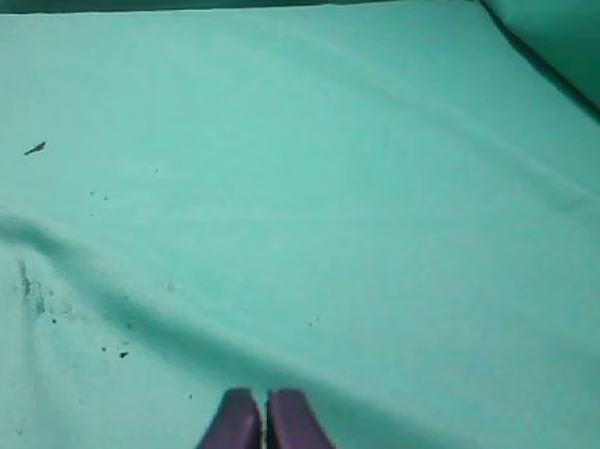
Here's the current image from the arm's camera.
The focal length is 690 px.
Query: Roughly how far is the spot at pixel [377, 283] from the spot at pixel [420, 180] in the actual scene? Answer in cm.
Result: 8.5
Query: Range to the spot at pixel [21, 328]? Answer in cm.
Result: 30.6
Query: what's the real distance the spot at pixel [21, 328] to the spot at pixel [281, 192]
Answer in cm.
Result: 15.1
Query: What's the distance from my viewpoint to the spot at pixel [220, 247]? Answer in cm.
Result: 34.5
Query: Give me the range from the camera to the spot at pixel [281, 192]. Answer in cm.
Result: 37.9
Query: Where along the depth axis is the spot at pixel [518, 31], counting from the camera? Answer in cm.
Result: 48.7
Query: Depth estimate for the spot at pixel [62, 300], please. Answer in cm.
Result: 31.9
